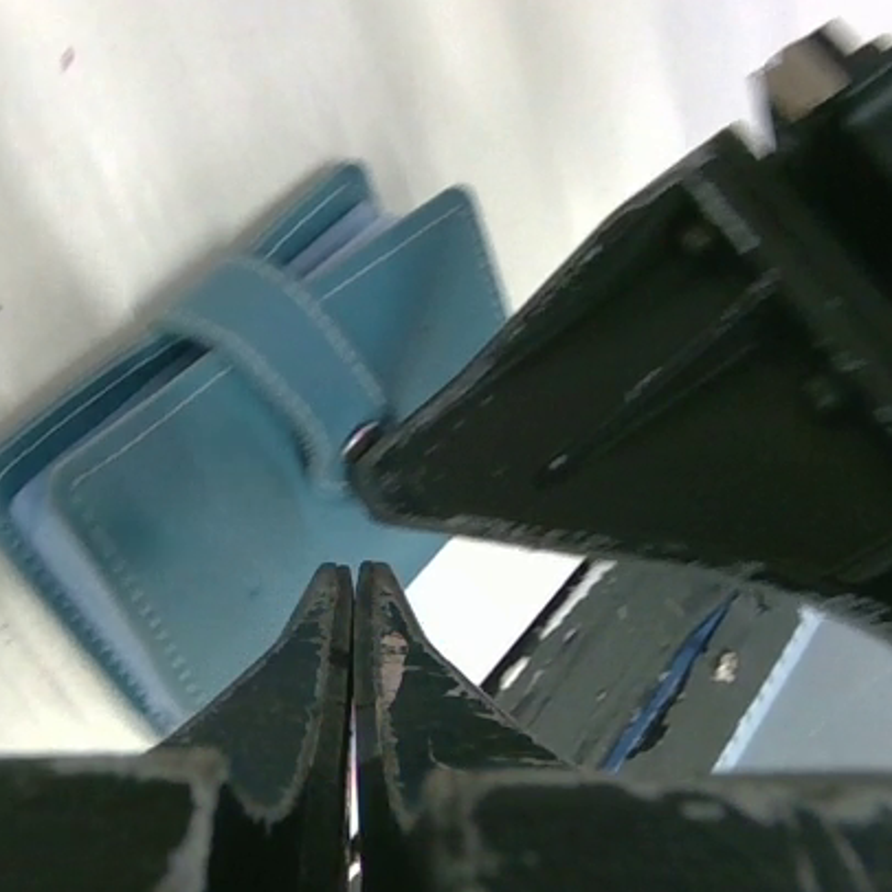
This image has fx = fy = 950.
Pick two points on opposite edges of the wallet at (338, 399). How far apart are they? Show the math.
Physical size ~ 11.0 cm
Edge pixels: (66, 625), (493, 272)
Size in pixels = sqrt((493 - 66)**2 + (625 - 272)**2) = 554 px
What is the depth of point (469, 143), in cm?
22.2
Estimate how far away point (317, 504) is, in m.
0.175
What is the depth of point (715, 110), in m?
0.297
